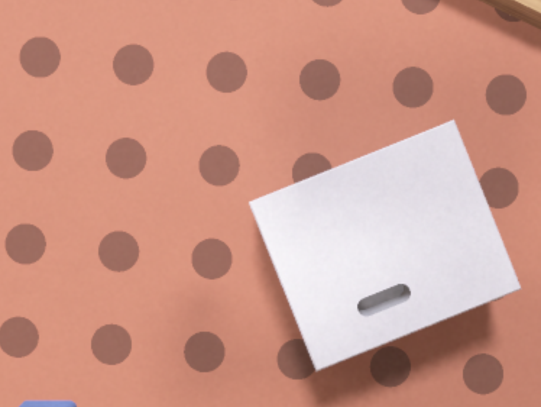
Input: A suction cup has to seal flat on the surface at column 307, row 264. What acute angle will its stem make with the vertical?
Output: approx. 0 degrees
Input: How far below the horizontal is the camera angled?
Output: approx. 89 degrees
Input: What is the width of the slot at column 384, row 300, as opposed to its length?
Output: approx. 5 mm
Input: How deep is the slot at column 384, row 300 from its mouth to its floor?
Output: approx. 11 mm
